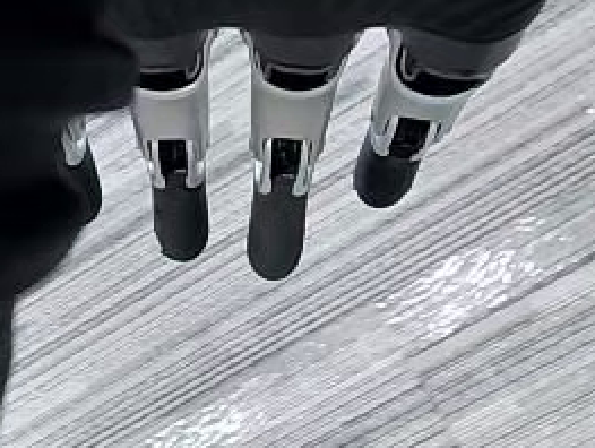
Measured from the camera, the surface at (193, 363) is 585 millimeters away.
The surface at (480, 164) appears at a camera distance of 575 millimeters.
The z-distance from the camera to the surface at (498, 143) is 577 millimeters.
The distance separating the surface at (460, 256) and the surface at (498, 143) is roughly 98 millimeters.
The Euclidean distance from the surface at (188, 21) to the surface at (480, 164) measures 513 millimeters.
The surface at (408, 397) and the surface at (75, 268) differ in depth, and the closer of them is the surface at (408, 397).
